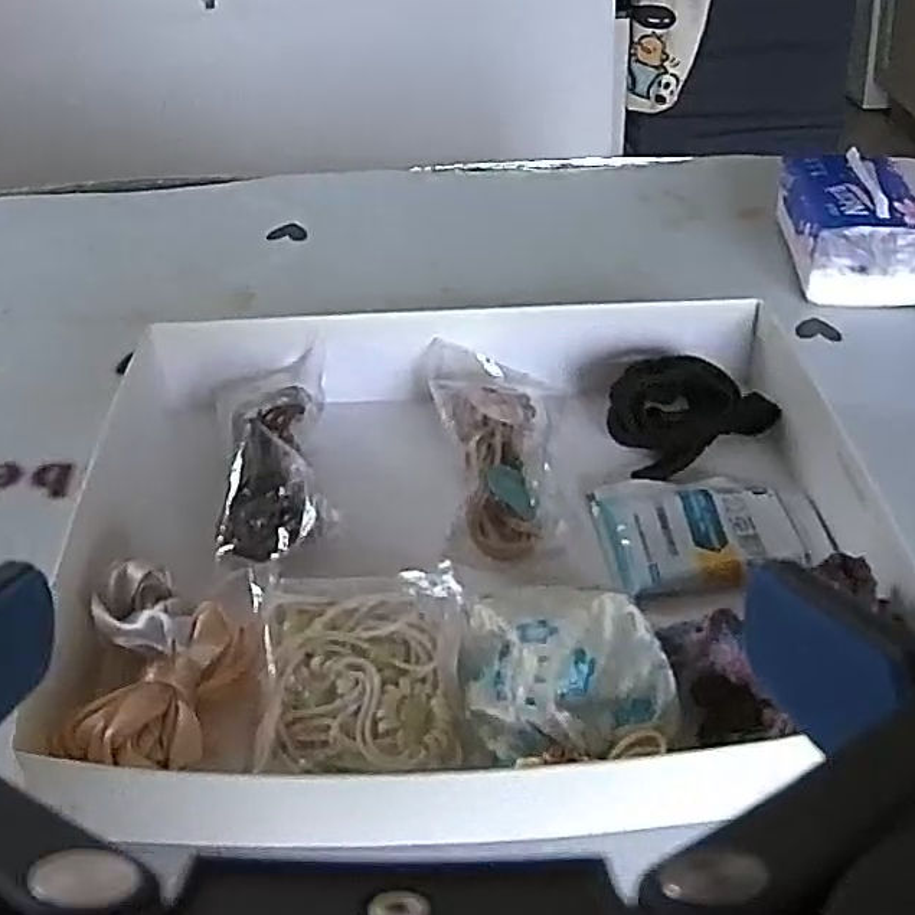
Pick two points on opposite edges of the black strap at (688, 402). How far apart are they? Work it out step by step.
Physical span: about 6.7 cm
Edge pixels: (613, 438), (735, 380)
Apparent span = sqrt((735 - 613)^2 + (438 - 380)^2) = 135 px
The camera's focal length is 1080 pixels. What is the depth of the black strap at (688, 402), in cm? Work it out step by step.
Distance = focal length * physical span / apparent span = 1080 * 6.7 / 135 = 53.6 cm
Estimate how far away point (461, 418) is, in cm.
51.7
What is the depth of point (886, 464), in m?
0.49
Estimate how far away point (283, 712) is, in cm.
35.2
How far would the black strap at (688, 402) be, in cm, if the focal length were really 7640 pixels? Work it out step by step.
Distance = focal length * physical span / apparent span = 7640 * 6.7 / 135 = 379.2 cm
